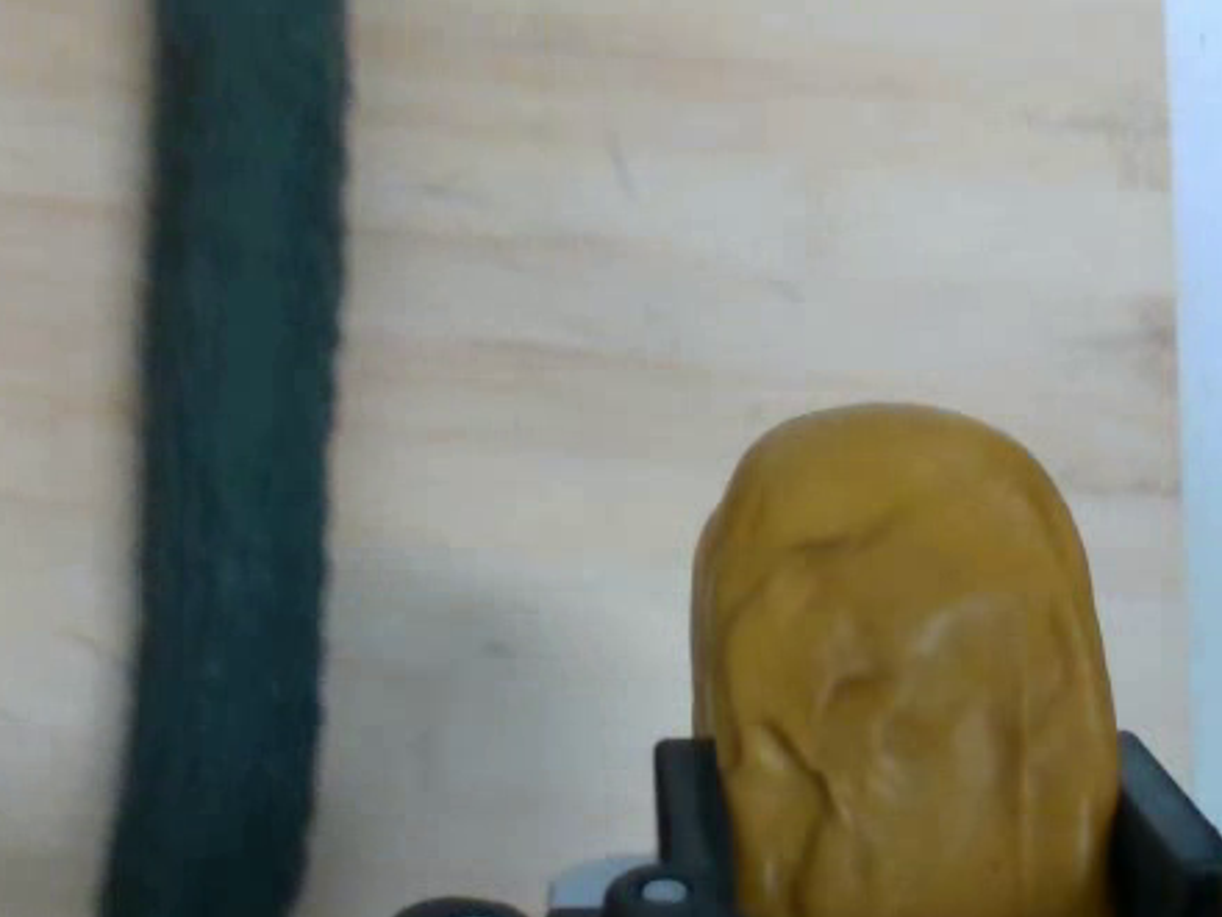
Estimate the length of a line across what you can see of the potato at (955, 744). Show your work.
Real size: about 4.2 cm
Edges: (717, 760), (1113, 735)
Size in pixels = sqrt((1113 - 717)^2 + (760 - 735)^2) = 397 px
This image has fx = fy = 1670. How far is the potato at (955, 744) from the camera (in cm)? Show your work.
Distance = focal length * real size / size in pixels = 1670 * 4.2 / 397 = 17.7 cm
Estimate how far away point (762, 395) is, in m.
0.36
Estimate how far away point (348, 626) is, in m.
0.33
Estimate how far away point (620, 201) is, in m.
0.37
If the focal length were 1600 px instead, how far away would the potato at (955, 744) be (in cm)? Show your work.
Distance = focal length * real size / size in pixels = 1600 * 4.2 / 397 = 16.9 cm
